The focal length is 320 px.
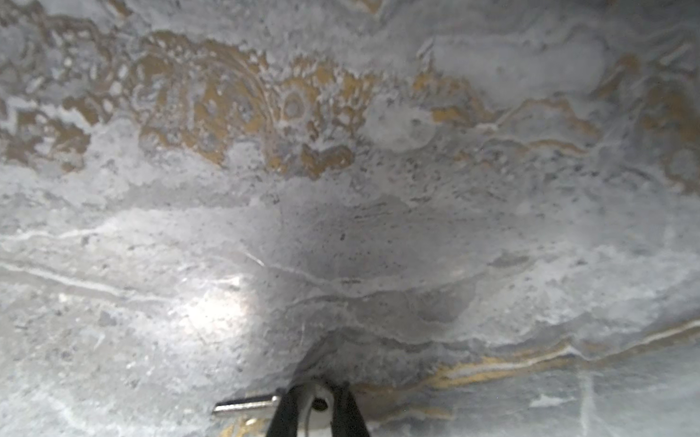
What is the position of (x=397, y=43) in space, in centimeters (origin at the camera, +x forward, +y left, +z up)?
(7.5, -1.0, 3.7)

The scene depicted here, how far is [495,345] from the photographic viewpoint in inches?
3.66

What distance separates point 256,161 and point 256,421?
0.251ft

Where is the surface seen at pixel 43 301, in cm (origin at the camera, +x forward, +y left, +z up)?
(8.5, 9.2, -2.3)

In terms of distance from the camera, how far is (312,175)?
0.265ft

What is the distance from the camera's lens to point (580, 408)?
0.323 ft

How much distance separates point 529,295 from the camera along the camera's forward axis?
90 millimetres

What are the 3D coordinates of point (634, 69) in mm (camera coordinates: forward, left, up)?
(79, -63, 31)

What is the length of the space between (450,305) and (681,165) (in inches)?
2.41

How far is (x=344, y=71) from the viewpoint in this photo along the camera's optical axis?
0.249 feet

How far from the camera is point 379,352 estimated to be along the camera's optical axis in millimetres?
92

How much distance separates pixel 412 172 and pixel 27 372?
0.132 metres

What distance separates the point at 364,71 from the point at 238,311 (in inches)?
2.71

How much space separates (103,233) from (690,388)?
16.9cm

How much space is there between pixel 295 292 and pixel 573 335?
78mm

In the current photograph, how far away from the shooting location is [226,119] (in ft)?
0.252

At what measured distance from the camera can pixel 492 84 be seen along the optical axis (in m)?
0.078

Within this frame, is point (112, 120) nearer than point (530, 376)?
Yes

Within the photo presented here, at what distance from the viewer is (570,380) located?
9.6 cm

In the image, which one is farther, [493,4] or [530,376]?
[530,376]
